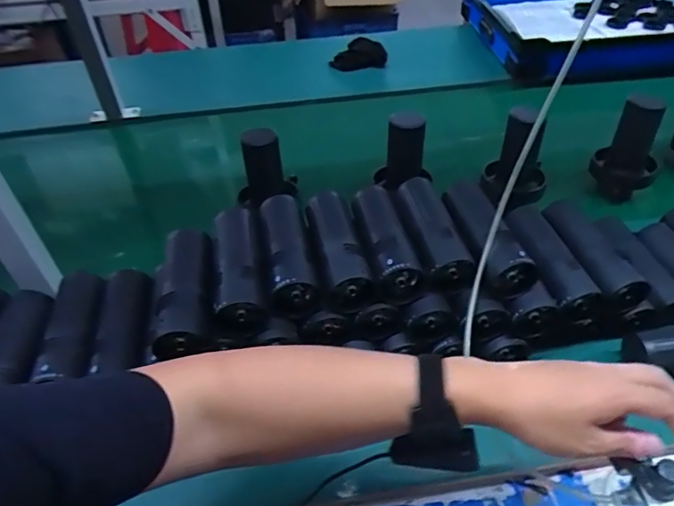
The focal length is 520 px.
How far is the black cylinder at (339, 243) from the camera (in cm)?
61.3
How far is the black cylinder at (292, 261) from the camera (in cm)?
61.1
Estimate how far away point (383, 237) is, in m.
0.59
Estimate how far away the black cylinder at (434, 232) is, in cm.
62.7
